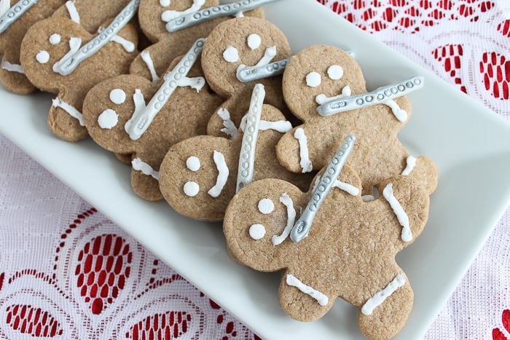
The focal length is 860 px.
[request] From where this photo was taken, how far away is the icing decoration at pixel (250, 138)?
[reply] 370 millimeters
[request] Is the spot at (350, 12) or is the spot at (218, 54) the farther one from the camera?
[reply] the spot at (350, 12)
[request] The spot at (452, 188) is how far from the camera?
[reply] 386 millimeters
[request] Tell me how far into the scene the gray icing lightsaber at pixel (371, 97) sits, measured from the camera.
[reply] 377 millimeters
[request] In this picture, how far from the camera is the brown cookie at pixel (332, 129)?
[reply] 376 millimeters
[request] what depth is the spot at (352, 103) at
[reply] 374 millimeters
